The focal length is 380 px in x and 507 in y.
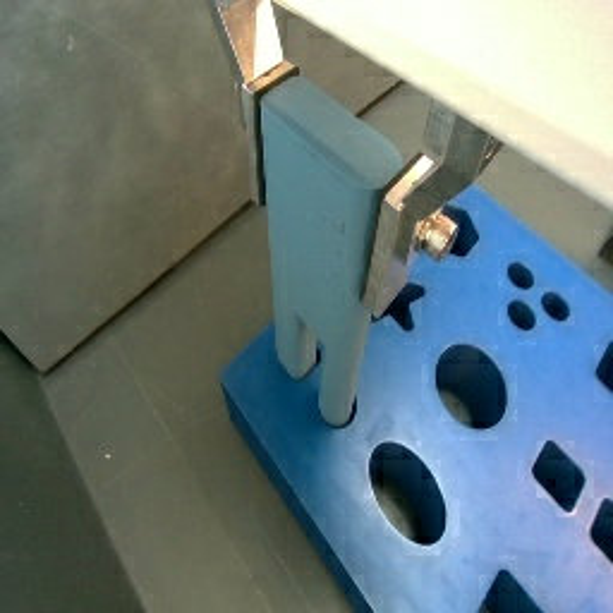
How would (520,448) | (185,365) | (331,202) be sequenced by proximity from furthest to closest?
(185,365) > (520,448) > (331,202)

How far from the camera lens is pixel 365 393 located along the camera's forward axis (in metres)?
0.231

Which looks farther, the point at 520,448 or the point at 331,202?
the point at 520,448

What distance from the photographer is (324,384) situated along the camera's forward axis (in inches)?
7.95

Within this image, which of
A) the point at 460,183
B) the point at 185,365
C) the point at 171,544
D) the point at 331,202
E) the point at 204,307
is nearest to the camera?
the point at 460,183

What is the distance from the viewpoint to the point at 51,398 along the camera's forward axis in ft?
0.920

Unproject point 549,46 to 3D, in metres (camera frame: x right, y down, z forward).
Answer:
(0.043, -0.034, 0.064)

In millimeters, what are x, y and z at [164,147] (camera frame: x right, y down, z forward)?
(-111, -100, 307)

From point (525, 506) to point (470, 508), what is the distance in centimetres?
3.1

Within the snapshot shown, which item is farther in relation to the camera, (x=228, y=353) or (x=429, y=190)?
(x=228, y=353)

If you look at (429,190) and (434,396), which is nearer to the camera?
(429,190)

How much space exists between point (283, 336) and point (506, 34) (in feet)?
0.535

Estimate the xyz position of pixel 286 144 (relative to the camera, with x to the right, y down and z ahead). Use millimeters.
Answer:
(-5, -44, 133)

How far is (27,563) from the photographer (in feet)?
0.550

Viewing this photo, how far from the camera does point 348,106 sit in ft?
1.349

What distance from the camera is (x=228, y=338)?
0.304 m

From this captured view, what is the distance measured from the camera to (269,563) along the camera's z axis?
0.234 metres

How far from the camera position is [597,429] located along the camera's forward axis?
0.727 feet

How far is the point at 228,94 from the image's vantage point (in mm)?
332

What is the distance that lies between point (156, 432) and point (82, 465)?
52mm

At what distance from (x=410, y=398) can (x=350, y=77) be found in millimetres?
285

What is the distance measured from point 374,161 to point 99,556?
226 millimetres

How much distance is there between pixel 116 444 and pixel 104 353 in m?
0.061
